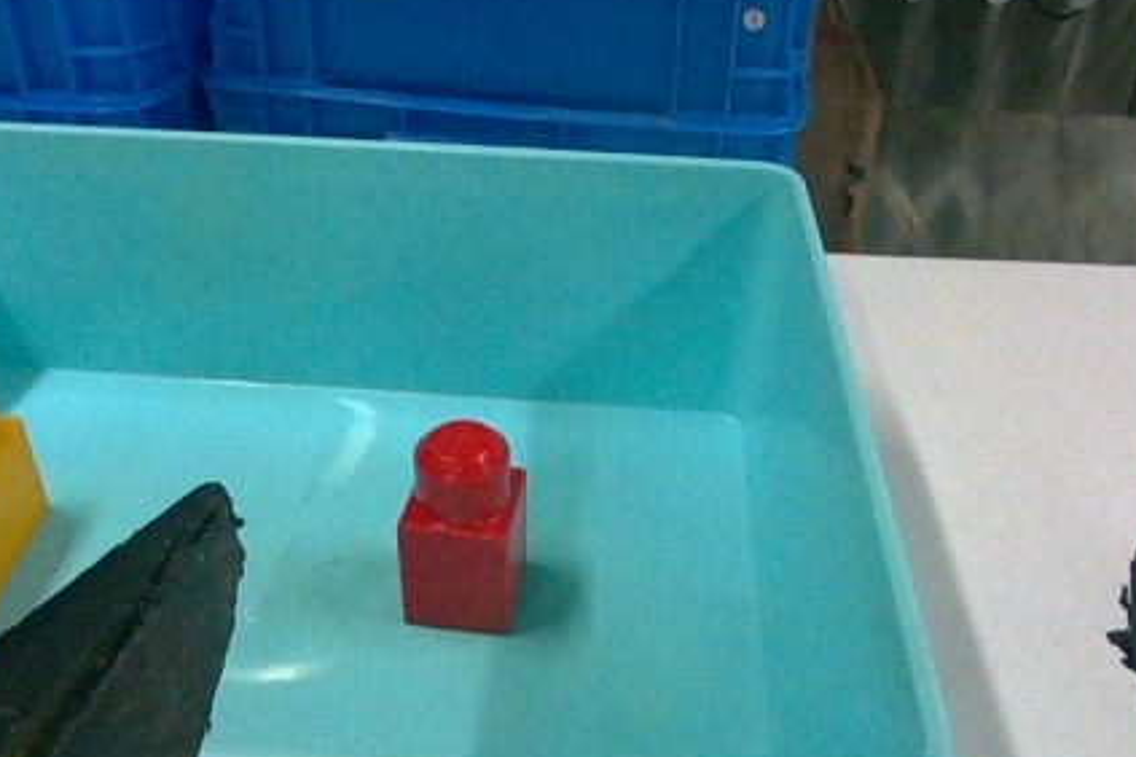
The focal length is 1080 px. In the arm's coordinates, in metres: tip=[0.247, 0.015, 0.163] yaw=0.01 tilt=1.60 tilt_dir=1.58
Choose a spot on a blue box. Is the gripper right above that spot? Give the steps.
Blue box: pixel (863, 503)
Going straight down, the gripper lands: below the image
Gap right in the image ≈ 0.047 m
Gap up in the image ≈ 0.097 m
Image right, in the arm's axes = (cos(yaw), sin(yaw)) = (cos(0.01), sin(0.01)) = (1.000, 0.010)
Image up, in the arm's axes = (-sin(yaw), cos(yaw)) = (-0.010, 1.000)
Move = gap right * image right + gap up * image up = 0.047 * (1.000, 0.010) + 0.097 * (-0.010, 1.000) = (0.046, 0.097) m
Target = tip + move = (0.247, 0.015) + (0.046, 0.097) = (0.293, 0.112) m
Length of the move = sqrt(0.046^2 + 0.097^2) = 0.107 m
Lined up (within 0.02 m)? 0.107 >= 0.02, so no
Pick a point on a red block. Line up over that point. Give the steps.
Red block: pixel (465, 530)
Going straight down, the gripper lands: below the image
Gap right in the image ≈ -0.043 m
Gap up in the image ≈ 0.143 m
Image right, in the arm's axes = (cos(yaw), sin(yaw)) = (cos(0.01), sin(0.01)) = (1.000, 0.010)
Image up, in the arm's axes = (-sin(yaw), cos(yaw)) = (-0.010, 1.000)
Move = gap right * image right + gap up * image up = -0.043 * (1.000, 0.010) + 0.143 * (-0.010, 1.000) = (-0.044, 0.143) m
Target = tip + move = (0.247, 0.015) + (-0.044, 0.143) = (0.203, 0.158) m
Length of the move = sqrt((-0.044)^2 + 0.143^2) = 0.150 m
Lined up before moving (within 0.02 m)? 0.150 >= 0.02, so no
